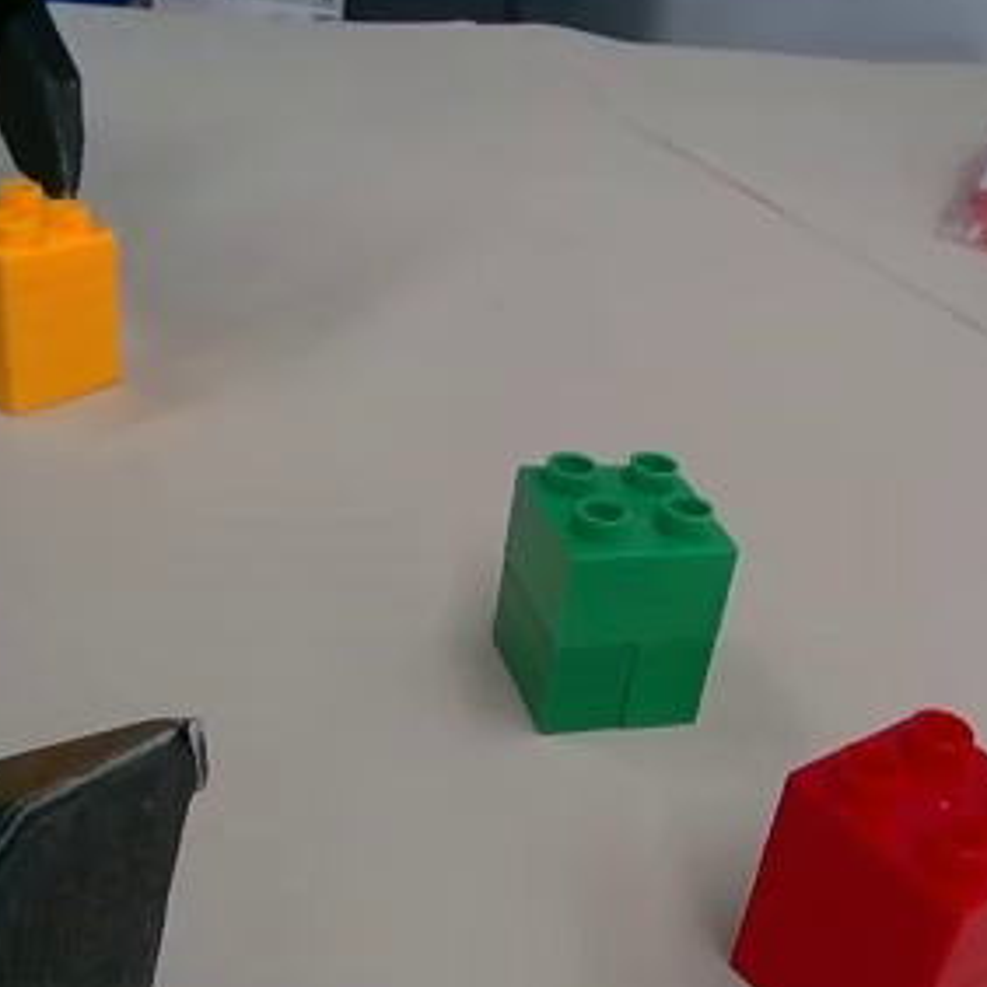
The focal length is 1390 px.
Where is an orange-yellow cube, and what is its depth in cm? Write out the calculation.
Position in the image: (12, 271)
Endpoints: (9, 184), (33, 407)
Span in the image = sqrt((33 - 9)^2 + (407 - 184)^2) = 224 px
True span: about 4.9 cm
Distance = focal length * true span / span in the image = 1390 * 4.9 / 224 = 30.4 cm
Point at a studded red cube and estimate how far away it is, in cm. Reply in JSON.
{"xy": [915, 876], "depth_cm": 17.6}
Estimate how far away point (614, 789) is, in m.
0.237
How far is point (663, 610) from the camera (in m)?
0.239
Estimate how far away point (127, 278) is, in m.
0.380
